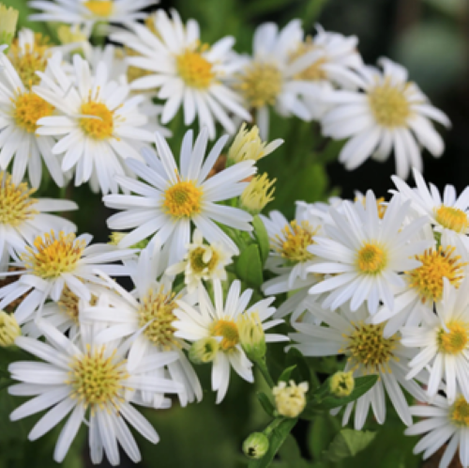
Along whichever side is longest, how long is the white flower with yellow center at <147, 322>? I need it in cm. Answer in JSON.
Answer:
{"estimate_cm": 2.9}
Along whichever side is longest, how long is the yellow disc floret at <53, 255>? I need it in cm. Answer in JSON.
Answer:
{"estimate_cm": 1.2}
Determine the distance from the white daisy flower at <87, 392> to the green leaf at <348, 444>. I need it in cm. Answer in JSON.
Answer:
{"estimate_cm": 5.4}
